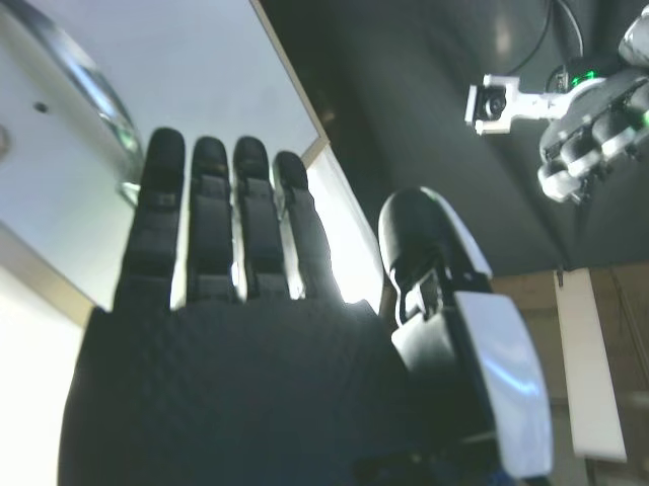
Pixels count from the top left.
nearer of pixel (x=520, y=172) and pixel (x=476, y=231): pixel (x=520, y=172)
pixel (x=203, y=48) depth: 24 cm
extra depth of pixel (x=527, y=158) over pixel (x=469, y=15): 16 cm
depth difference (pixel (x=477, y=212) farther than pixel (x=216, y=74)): 70 cm
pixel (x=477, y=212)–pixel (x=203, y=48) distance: 89 cm
